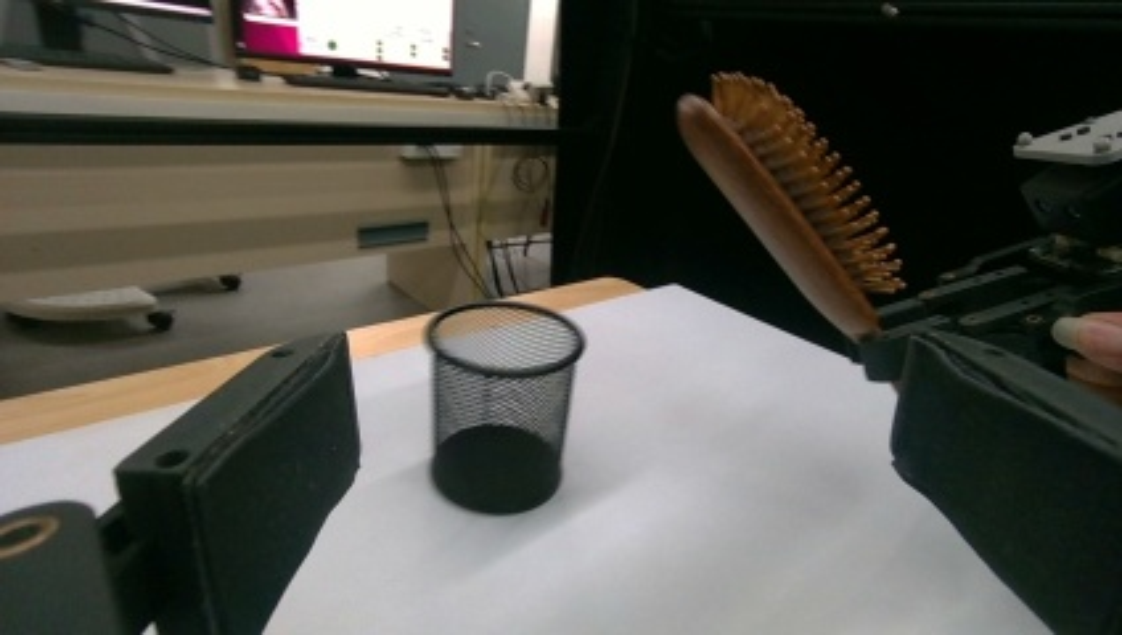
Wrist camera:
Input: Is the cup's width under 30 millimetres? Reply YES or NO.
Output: NO
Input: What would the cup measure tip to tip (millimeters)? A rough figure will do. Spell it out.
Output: One hundred twenty-seven millimetres
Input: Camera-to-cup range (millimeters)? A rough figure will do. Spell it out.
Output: Two hundred ninety-six millimetres
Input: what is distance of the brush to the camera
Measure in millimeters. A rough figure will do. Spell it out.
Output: Two hundred fifty-seven millimetres
